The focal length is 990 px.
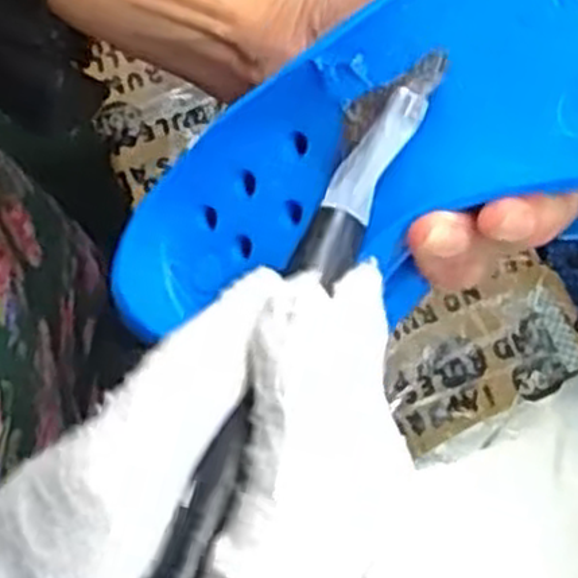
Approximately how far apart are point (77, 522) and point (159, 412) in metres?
0.030

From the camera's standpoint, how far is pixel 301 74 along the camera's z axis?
0.295 m

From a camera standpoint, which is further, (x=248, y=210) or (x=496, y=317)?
(x=496, y=317)

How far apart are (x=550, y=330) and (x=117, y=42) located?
37.5 cm

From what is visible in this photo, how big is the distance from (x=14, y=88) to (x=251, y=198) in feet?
0.433

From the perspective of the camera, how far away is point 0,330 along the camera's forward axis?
43.6cm

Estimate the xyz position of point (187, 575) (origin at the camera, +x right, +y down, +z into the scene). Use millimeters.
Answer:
(-22, 65, 232)

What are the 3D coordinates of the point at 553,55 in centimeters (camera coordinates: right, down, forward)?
(7.1, -6.3, 26.0)

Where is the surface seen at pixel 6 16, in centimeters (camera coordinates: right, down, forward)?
(-10.7, -10.4, 38.4)

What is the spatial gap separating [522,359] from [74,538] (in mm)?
440

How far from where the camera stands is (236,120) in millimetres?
311

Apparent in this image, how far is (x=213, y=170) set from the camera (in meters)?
0.321

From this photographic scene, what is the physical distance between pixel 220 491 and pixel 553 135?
123mm

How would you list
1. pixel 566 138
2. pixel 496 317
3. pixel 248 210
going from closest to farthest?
1. pixel 566 138
2. pixel 248 210
3. pixel 496 317

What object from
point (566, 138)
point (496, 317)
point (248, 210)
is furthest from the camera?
point (496, 317)

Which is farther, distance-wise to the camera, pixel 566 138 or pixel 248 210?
pixel 248 210

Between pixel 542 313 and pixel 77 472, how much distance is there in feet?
1.482

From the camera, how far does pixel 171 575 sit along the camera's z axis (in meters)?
0.231

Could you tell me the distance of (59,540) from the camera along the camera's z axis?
0.239 m

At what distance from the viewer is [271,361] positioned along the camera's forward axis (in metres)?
0.231

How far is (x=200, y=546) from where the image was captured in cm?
23.4

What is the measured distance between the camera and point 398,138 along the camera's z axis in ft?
0.851
